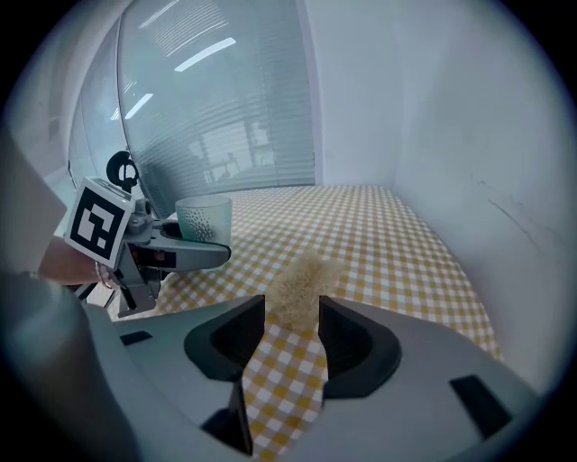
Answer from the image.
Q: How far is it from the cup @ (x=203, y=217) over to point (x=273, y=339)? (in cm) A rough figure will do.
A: Approximately 15cm.
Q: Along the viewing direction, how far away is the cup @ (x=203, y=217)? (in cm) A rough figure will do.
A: Approximately 14cm.
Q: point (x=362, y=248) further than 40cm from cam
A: No.
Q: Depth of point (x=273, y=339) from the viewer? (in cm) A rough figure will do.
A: Approximately 12cm.
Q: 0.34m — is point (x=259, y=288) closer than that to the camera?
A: Yes.
